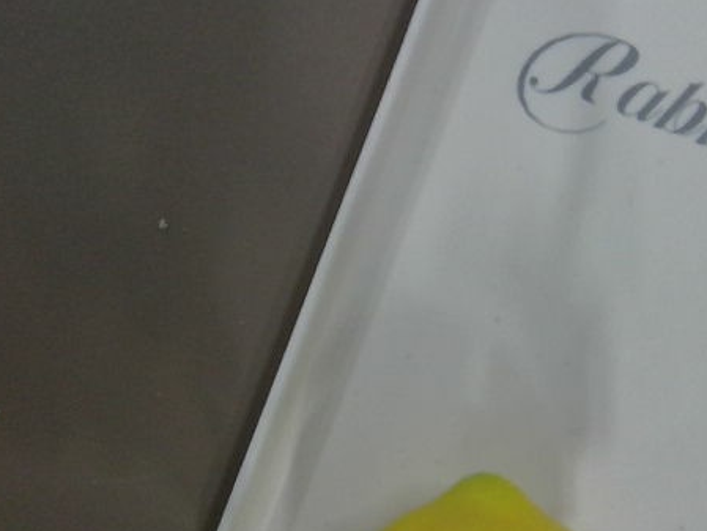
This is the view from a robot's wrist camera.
i need the depth for the point at (246, 358)
Answer in a sentence. -> It's roughly 18.8 cm from the lens.
How far away does the point at (441, 144) sit from the point where this was shot? Tell me briefly. -> About 18.4 cm.
How far away from the viewer does the tray at (660, 319) sit? Tell me briefly. -> About 18.1 cm.
